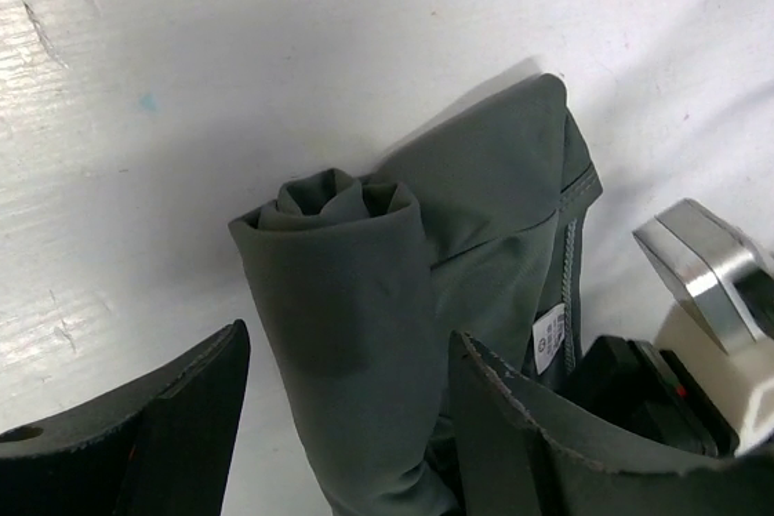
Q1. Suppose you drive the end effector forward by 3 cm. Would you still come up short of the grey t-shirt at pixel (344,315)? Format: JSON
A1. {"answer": false}

